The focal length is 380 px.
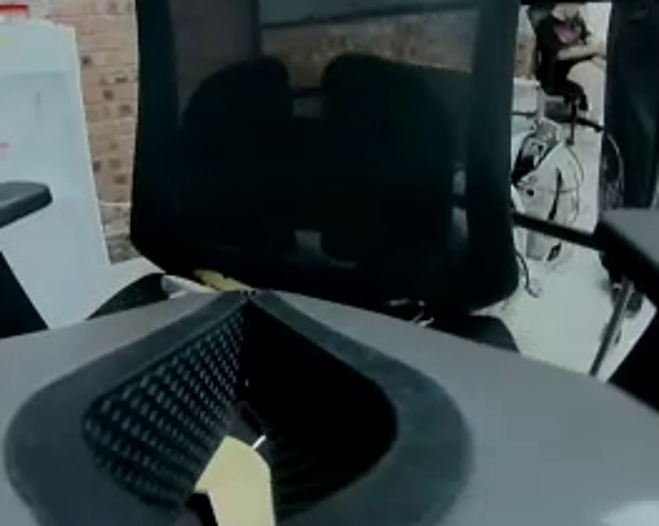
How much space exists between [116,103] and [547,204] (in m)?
1.455

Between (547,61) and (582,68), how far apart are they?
28.1 cm

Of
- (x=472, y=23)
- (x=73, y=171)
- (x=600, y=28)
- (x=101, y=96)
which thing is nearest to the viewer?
(x=472, y=23)

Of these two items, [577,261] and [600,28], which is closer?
[577,261]

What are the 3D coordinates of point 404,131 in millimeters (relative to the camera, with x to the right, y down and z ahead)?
(81, -130, 378)

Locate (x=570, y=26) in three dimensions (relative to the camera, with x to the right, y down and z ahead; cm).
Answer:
(200.2, -164.2, 241.4)

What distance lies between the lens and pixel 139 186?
1.447ft

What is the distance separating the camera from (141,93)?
0.405 metres

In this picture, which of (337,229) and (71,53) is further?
(71,53)

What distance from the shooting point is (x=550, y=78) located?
2514 mm

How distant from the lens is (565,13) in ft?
7.836

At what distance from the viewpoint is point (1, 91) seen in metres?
0.539

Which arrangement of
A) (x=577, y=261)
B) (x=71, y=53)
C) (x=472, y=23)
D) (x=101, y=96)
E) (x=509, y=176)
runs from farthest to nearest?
(x=577, y=261) > (x=101, y=96) > (x=71, y=53) > (x=509, y=176) > (x=472, y=23)

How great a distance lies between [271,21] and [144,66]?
182 millimetres

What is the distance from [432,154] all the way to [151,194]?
344mm

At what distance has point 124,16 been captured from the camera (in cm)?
88.0

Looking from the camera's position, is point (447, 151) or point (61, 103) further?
point (61, 103)

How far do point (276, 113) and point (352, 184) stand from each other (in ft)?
0.375

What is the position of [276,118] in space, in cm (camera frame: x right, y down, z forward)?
(-5.6, -15.6, 39.5)

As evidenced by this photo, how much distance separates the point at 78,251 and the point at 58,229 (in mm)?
78

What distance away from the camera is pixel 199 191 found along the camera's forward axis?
0.452 metres

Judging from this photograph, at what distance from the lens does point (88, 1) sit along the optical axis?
31.17 inches

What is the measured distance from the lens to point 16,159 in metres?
0.633
